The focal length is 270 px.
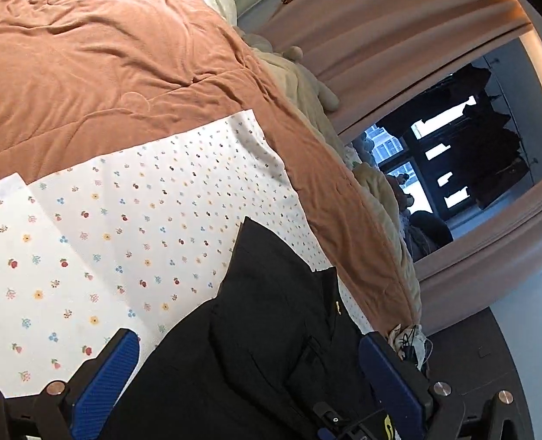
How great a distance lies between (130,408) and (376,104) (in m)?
1.506

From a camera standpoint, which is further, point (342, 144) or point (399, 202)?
point (399, 202)

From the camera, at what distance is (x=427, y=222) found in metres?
1.905

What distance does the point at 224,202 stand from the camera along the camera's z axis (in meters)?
0.438

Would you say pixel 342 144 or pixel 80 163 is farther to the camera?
pixel 342 144

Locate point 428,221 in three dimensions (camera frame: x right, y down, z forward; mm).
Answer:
(1288, -28, 1902)

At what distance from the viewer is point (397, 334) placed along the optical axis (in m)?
0.863

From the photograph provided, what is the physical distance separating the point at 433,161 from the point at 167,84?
2322 millimetres

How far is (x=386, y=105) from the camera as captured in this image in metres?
1.249

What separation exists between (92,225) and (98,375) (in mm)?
185

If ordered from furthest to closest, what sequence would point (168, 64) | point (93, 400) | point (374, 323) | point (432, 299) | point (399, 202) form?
point (399, 202) → point (432, 299) → point (374, 323) → point (168, 64) → point (93, 400)

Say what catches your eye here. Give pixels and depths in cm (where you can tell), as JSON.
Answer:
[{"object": "large black shirt", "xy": [248, 374], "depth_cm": 24.9}, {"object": "rust-brown blanket", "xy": [75, 71], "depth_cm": 26.8}, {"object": "dark window", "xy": [434, 152]}]

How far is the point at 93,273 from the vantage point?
18.3cm

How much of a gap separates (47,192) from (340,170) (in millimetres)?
705

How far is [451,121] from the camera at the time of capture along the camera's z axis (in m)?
1.816

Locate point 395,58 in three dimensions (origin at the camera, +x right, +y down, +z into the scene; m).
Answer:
(0.682, -0.890, 1.129)

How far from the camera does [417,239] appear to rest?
6.016 feet

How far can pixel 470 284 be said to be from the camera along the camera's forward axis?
1.462 m
